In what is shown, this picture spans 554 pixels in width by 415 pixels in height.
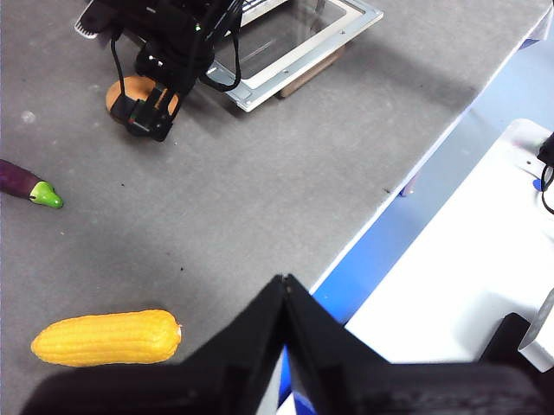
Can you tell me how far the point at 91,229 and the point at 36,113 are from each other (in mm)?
199

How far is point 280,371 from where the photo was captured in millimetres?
114

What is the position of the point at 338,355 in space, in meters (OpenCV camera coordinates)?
(0.011, 0.030, 0.080)

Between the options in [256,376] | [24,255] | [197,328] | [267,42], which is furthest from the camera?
[267,42]

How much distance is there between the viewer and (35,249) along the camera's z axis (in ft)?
1.428

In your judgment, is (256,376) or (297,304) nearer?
(256,376)

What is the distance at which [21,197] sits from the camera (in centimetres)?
45.3

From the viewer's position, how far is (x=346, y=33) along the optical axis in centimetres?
56.5

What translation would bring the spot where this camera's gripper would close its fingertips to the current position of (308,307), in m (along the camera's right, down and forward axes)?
(0.006, -0.003, -0.019)

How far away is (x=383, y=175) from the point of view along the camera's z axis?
510mm

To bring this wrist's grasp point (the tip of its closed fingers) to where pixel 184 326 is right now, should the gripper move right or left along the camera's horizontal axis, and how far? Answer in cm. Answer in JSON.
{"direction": "left", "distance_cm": 10.2}

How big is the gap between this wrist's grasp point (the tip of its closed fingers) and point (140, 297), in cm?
33.7

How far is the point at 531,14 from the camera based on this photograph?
696mm

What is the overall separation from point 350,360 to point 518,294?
0.439 meters

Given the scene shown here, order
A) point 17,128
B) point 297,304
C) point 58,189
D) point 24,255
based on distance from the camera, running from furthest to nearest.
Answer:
point 17,128, point 58,189, point 24,255, point 297,304

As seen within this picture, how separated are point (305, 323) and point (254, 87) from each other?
0.451 meters

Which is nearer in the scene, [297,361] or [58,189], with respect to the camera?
[297,361]

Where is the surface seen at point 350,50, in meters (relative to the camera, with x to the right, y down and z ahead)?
(0.105, -0.249, 0.621)

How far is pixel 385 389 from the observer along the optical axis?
5.2cm

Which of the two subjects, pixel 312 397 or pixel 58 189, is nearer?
pixel 312 397

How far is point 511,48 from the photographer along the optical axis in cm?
64.6

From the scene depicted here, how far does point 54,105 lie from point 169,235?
0.260 m

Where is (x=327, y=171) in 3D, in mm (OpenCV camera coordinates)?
(57, -48, 509)

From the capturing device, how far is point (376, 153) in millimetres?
527

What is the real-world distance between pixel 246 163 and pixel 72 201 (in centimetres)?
21.1

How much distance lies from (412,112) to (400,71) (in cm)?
8.3

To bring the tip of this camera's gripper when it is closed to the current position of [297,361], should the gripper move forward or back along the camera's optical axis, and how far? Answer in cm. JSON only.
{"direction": "back", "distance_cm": 2.4}
